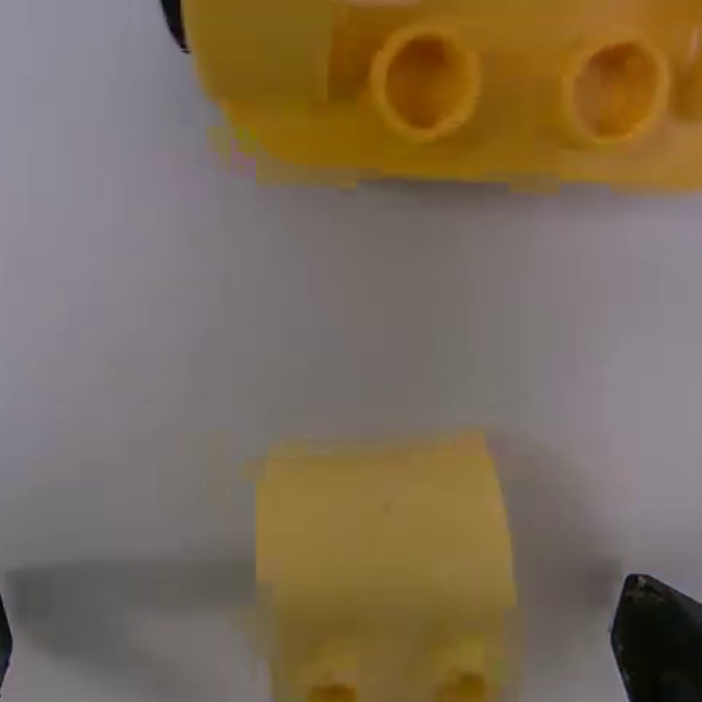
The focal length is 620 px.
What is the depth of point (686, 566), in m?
0.097
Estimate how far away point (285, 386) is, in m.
0.086
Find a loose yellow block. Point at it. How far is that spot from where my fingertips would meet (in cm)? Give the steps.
Where the fingertips would meet: at (313, 614), depth ≈ 9.5 cm
Loose yellow block: at (384, 530), depth ≈ 7.4 cm
Forward = object depth - fingertip depth = 7.4 - 9.5 = -2.1 cm
Right of the fingertips ≈ 0.8 cm
Down from the fingertips ≈ -1.8 cm
Straight-line distance = √(forward² + right² + down²) = √((-2.1)² + 0.8² + (-1.8)²) = 2.9 cm
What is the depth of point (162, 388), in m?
0.086
